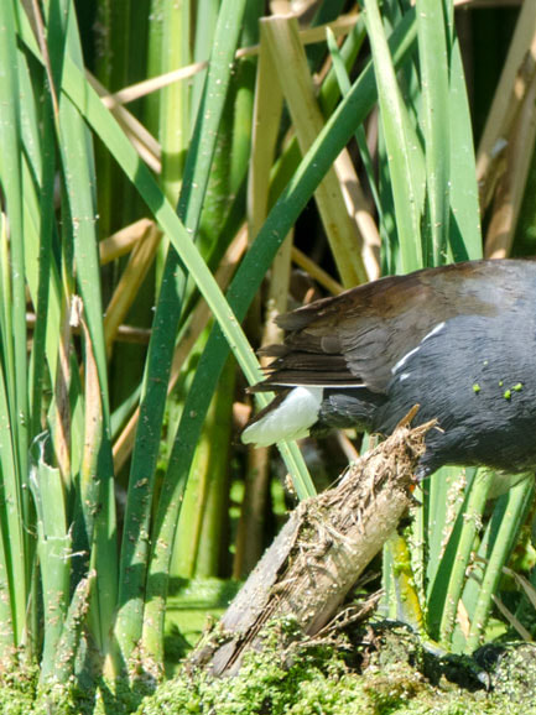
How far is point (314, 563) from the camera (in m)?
10.606
